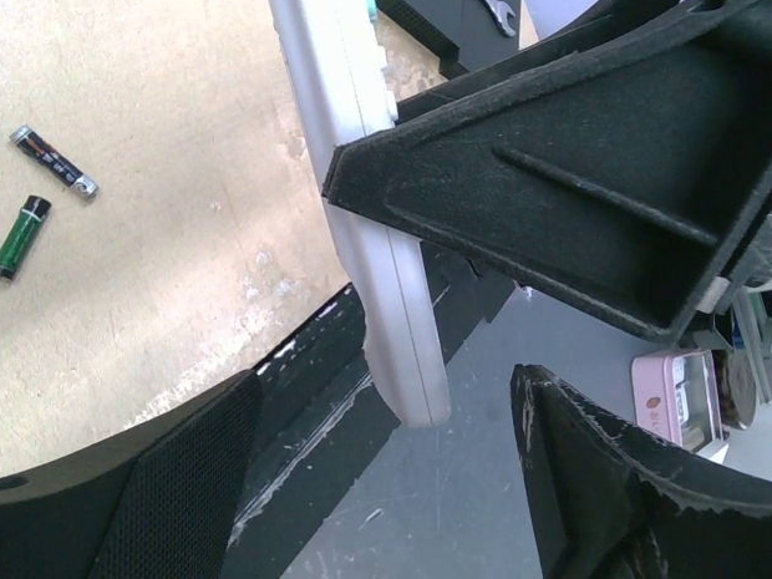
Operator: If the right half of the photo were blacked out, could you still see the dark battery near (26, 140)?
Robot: Yes
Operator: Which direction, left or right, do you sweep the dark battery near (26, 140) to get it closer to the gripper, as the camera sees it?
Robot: Right
